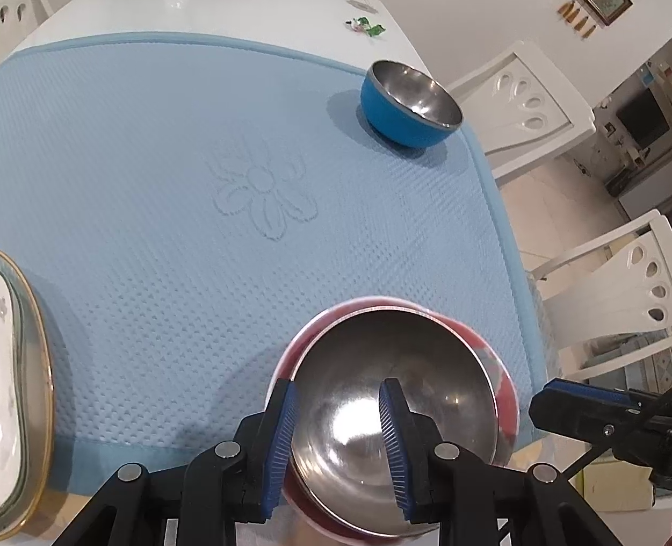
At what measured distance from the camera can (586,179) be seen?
3123 millimetres

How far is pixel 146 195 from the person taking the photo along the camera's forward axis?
0.712 ft

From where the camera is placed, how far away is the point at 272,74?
0.333 m

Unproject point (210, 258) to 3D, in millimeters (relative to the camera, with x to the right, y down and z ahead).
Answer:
(-86, -11, 216)

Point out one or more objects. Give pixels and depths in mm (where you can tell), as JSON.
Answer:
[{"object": "nested red-and-steel bowls", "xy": [446, 383], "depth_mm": 166}, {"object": "round blue steel-lined bowl", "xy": [409, 106]}]

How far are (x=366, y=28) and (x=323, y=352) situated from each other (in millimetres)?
651

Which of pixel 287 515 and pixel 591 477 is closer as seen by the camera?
pixel 287 515

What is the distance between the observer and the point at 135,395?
0.524 feet

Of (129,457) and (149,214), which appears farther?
(149,214)

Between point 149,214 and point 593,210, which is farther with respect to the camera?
point 593,210

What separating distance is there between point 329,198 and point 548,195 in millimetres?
2668

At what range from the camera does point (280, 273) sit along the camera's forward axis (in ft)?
0.758

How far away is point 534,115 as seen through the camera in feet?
1.955

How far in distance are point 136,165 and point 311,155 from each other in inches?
6.13

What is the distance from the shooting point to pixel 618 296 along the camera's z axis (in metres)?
0.650

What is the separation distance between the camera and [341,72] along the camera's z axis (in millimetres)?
386

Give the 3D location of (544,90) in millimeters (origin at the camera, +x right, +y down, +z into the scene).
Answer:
(482, -441, 571)

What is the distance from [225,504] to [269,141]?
286mm
